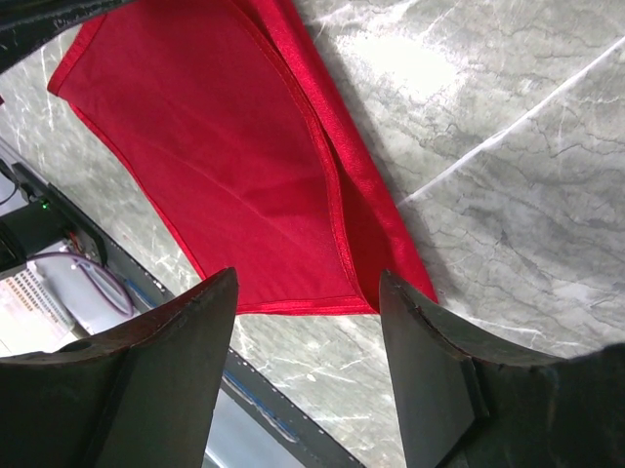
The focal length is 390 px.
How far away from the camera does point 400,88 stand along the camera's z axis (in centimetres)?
15.3

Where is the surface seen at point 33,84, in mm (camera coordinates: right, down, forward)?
(-282, -145, 374)

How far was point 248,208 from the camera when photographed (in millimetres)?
251

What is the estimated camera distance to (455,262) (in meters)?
0.18

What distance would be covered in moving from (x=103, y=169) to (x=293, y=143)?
270mm

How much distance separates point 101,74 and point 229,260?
0.17 meters

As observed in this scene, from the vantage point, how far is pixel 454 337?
0.269ft

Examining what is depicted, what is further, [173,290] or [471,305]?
[173,290]

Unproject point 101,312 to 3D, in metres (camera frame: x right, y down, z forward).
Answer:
(-0.415, 0.153, 0.723)

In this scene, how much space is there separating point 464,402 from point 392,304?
6.2 centimetres

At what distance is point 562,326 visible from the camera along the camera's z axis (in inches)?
6.45

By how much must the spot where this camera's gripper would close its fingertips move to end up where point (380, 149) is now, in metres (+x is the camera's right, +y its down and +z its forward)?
(0.033, -0.056, 0.024)

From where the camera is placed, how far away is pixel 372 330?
24.6 centimetres

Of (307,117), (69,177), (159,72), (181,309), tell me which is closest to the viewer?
(181,309)

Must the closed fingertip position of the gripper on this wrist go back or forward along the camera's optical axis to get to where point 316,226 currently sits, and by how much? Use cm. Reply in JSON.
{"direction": "forward", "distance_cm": 6.9}

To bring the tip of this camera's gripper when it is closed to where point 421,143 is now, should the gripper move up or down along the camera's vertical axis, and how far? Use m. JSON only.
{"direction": "up", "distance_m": 0.055}

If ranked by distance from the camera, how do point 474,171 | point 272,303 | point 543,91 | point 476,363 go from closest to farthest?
point 476,363
point 543,91
point 474,171
point 272,303

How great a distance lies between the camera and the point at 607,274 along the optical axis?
14.2 cm

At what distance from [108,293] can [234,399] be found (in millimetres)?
280

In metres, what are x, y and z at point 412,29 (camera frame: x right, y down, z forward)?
(0.034, -0.074, 0.139)

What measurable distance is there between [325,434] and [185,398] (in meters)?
0.33

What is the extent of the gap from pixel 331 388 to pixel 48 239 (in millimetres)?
438

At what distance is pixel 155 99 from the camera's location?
0.25 meters

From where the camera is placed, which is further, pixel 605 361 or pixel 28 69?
pixel 28 69

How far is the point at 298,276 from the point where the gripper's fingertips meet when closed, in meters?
0.11

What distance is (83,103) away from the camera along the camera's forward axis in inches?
12.33

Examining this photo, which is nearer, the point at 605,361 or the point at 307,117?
the point at 605,361
